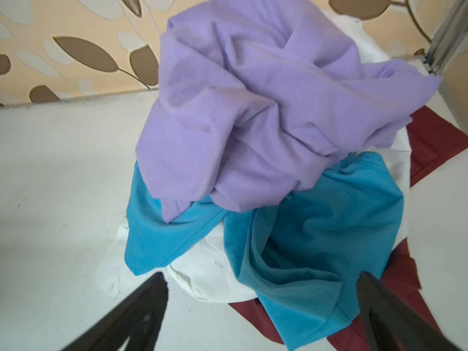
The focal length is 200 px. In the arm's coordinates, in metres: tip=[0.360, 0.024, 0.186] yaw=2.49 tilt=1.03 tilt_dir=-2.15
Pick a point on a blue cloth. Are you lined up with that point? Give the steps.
Blue cloth: pixel (324, 231)
Spot straight below the gripper: (269, 288)
Offset right in the image ≈ 0.047 m
Offset up in the image ≈ 0.039 m
Image right, in the arm's axes = (cos(yaw), sin(yaw)) = (cos(2.49), sin(2.49)) = (-0.795, 0.606)
Image up, in the arm's axes = (-sin(yaw), cos(yaw)) = (-0.606, -0.795)
Move = offset right · image right + offset up · image up = 0.047 · (-0.795, 0.606) + 0.039 · (-0.606, -0.795) = (-0.061, -0.003) m
New position = tip + move = (0.360, 0.024) + (-0.061, -0.003) = (0.299, 0.021) m
Length of the move = √((-0.061)² + (-0.003)²) = 0.061 m
Lined up (within 0.02 m)? 0.061 ≥ 0.02, so no
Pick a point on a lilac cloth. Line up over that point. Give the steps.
Lilac cloth: pixel (263, 106)
Spot straight below the gripper: (269, 288)
Offset right in the image ≈ 0.006 m (as if seen from straight overhead; perspective puts the point's pixel left of the landing spot)
Offset up in the image ≈ 0.091 m
Image right, in the arm's axes = (cos(yaw), sin(yaw)) = (cos(2.49), sin(2.49)) = (-0.795, 0.606)
Image up, in the arm's axes = (-sin(yaw), cos(yaw)) = (-0.606, -0.795)
Move = offset right · image right + offset up · image up = 0.006 · (-0.795, 0.606) + 0.091 · (-0.606, -0.795) = (-0.060, -0.069) m
New position = tip + move = (0.360, 0.024) + (-0.060, -0.069) = (0.300, -0.045) m
Length of the move = √((-0.060)² + (-0.069)²) = 0.091 m
Lined up before the move (within 0.02 m)? 0.091 ≥ 0.02, so no
